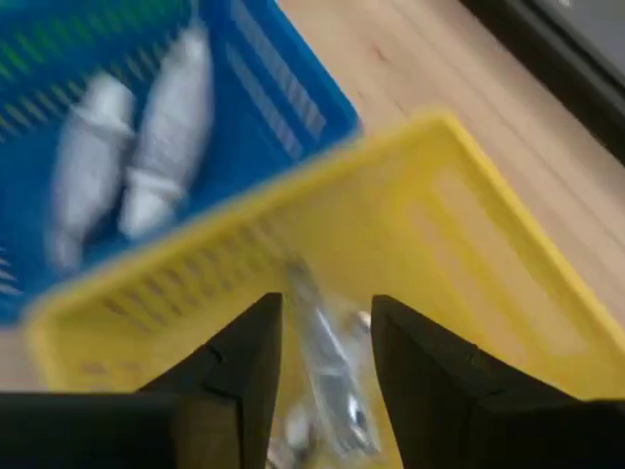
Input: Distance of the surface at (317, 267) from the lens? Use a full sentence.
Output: From the viewpoint of this photo, the surface at (317, 267) is 18.4 cm away.
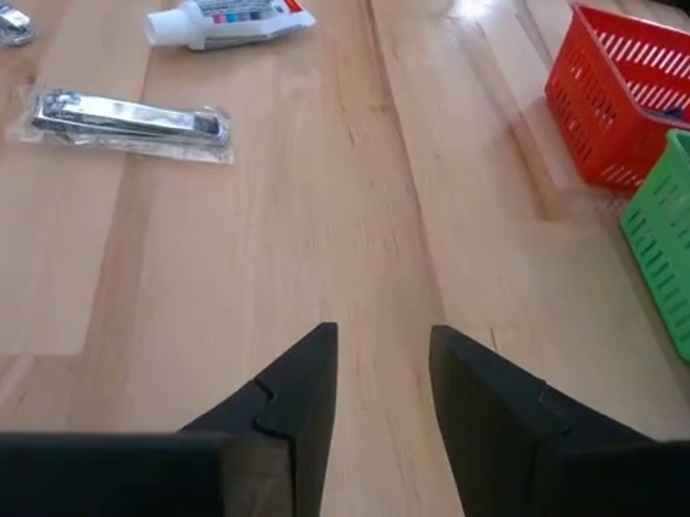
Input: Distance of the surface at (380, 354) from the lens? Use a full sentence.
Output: From the viewpoint of this photo, the surface at (380, 354) is 18.4 cm away.
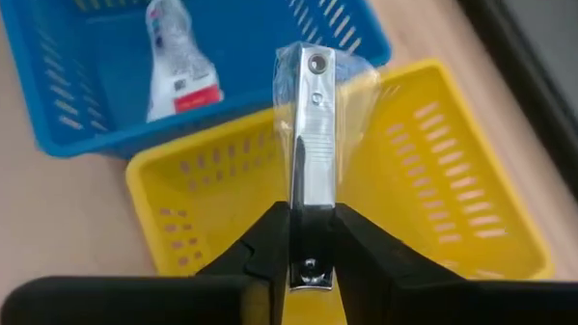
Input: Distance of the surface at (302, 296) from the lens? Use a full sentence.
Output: From the viewpoint of this photo, the surface at (302, 296) is 16.3 cm away.
